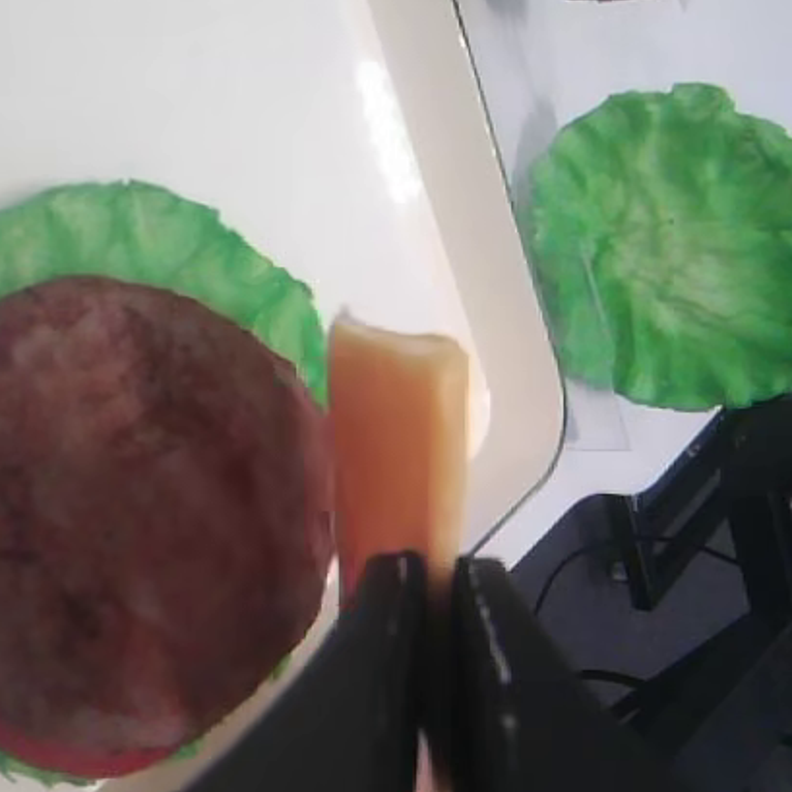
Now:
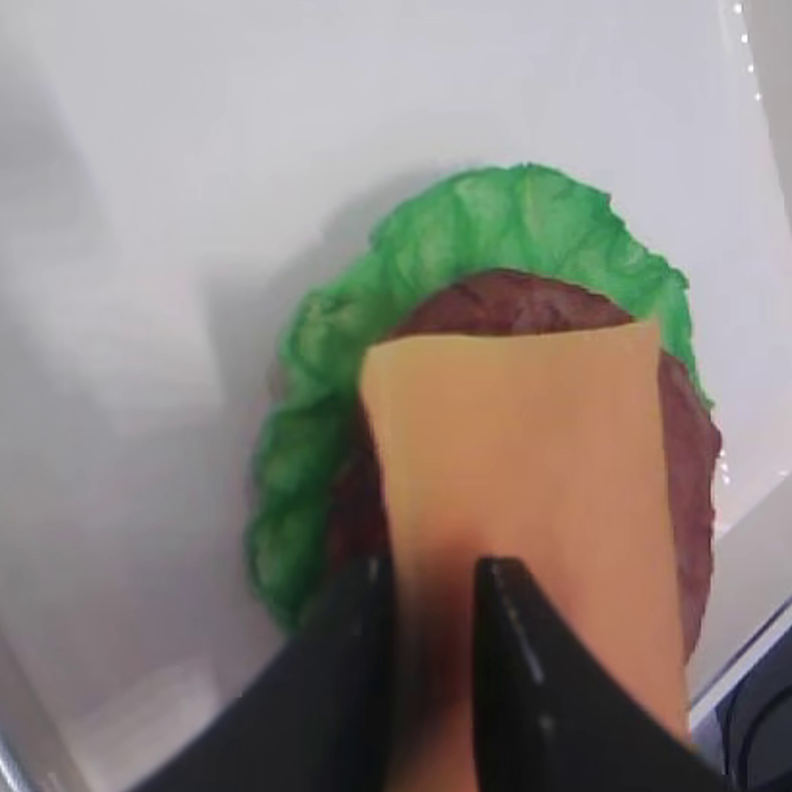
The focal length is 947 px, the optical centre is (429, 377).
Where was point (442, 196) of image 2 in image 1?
[33, 209]
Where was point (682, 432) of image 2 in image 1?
[290, 427]
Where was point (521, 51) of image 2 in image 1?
[147, 78]
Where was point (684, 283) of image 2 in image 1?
[309, 294]
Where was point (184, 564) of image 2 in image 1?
out of view
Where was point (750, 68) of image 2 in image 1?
[394, 102]
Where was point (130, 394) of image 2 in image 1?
out of view
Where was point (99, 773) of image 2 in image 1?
out of view
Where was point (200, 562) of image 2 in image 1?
out of view
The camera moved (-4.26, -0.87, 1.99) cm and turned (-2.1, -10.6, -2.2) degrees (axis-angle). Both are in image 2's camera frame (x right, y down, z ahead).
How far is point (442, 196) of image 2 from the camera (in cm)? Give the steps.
In image 1: (33, 209)
Lens distortion: small
Without the rotation = (33, 209) rotated by (2.1, 10.6, 2.2) degrees = (231, 172)
Disparity in x = 231 - 442 = -211 px
Pixels from centre = 231 - 429 = -198 px
Depth = (focal length · move right - pixels from centre · move ahead) / disparity = (947 · (-4.26) - (-198) · 1.99) / (-211) = (-4034.22 - (-394.02)) / (-211) = -3640.2 / (-211) = 17.3 cm
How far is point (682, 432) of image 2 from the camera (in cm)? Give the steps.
In image 1: (290, 427)
Lens distortion: small
Without the rotation = (290, 427) rotated by (2.1, 10.6, 2.2) degrees = (465, 390)
Disparity in x = 465 - 682 = -217 px
Pixels from centre = 465 - 429 = 36 px
Depth = (focal length · move right - pixels from centre · move ahead) / disparity = (947 · (-4.26) - 36 · 1.99) / (-217) = (-4034.22 - 71.64) / (-217) = -4105.86 / (-217) = 18.9 cm
